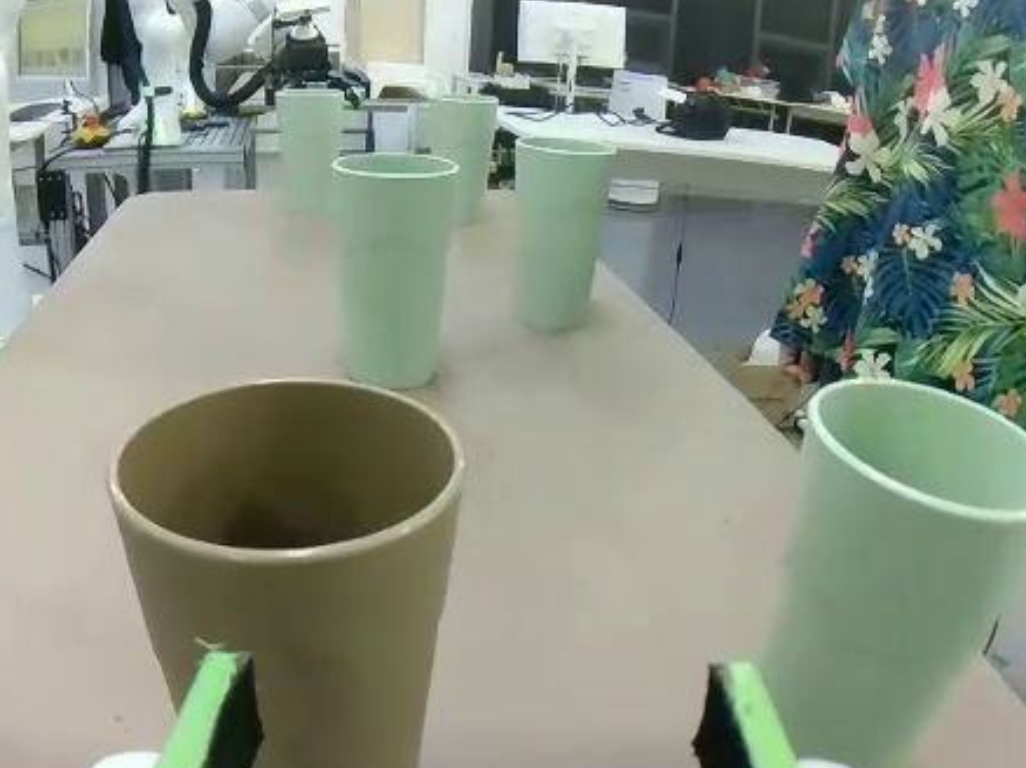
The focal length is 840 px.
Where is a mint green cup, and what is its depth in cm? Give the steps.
Location: (394, 200)
Opposite edges: (343, 271), (446, 271)
Apparent size = 446 - 343 = 103 px
Physical size ≈ 7.2 cm
Distance from the camera = focal length × physical size / apparent size = 840 × 7.2 / 103 = 58.7 cm
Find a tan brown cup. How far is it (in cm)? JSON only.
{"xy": [286, 506], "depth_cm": 25.3}
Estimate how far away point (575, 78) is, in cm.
529.5
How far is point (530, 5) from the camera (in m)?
4.891
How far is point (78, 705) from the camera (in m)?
0.325
